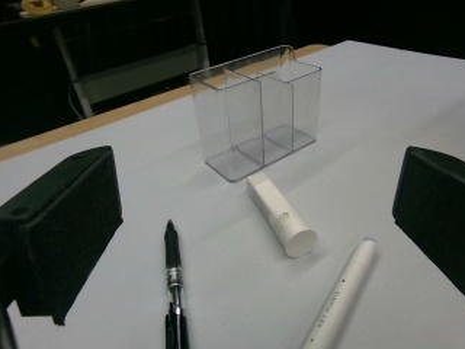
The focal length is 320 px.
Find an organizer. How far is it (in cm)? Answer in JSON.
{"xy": [255, 92], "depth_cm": 29.1}
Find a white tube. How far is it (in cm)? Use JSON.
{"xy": [295, 236], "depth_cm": 23.1}
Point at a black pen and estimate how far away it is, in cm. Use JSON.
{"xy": [176, 333], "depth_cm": 19.5}
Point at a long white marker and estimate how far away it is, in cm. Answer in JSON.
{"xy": [329, 323], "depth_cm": 18.7}
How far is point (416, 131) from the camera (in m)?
0.378
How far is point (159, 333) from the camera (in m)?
0.205
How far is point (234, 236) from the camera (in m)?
0.269
